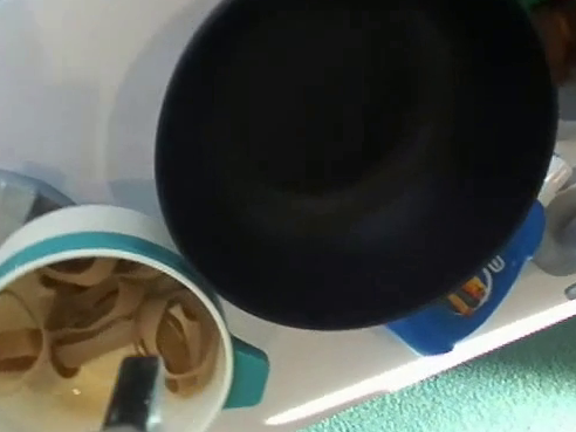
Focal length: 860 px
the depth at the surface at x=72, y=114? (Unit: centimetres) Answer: 41.6 centimetres
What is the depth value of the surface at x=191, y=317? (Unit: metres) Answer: 0.395 metres
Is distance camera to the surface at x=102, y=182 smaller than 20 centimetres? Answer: no
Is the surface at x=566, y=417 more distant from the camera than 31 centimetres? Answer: yes
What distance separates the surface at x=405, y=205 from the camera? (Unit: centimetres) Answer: 42.6 centimetres
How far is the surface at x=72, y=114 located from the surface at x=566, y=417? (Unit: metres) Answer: 0.530 metres
